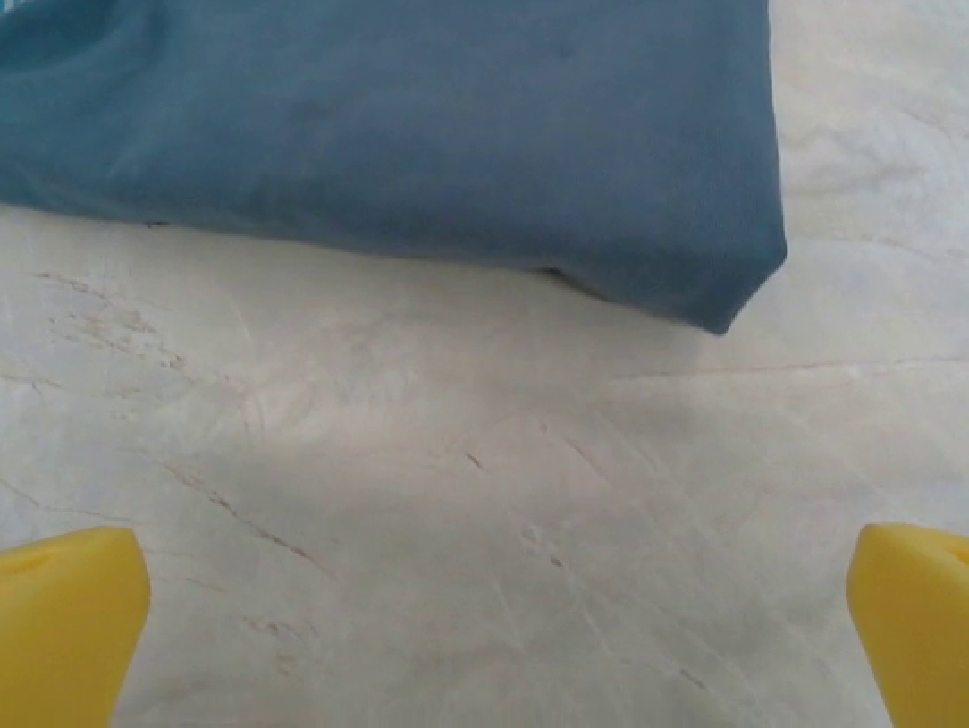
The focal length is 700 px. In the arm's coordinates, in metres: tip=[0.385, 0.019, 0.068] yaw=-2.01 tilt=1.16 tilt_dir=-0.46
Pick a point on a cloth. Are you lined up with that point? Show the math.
Cloth: pixel (503, 67)
Spot straight below the gripper: (485, 661)
Gap right in the picture ≈ 0.005 m
Gap up in the picture ≈ 0.138 m
Picture right, in the arm's axes = (cos(yaw), sin(yaw)) = (cos(-2.01), sin(-2.01)) = (-0.425, -0.905)
Picture up, in the arm's axes = (-sin(yaw), cos(yaw)) = (0.905, -0.425)
Move = gap right * picture right + gap up * picture up = 0.005 * (-0.425, -0.905) + 0.138 * (0.905, -0.425) = (0.123, -0.063) m
Goal = tip + move = (0.385, 0.019) + (0.123, -0.063) = (0.508, -0.044) m
Distance to move = sqrt(0.123^2 + (-0.063)^2) = 0.138 m
Lined up (within 0.02 m)? 0.138 >= 0.02, so no
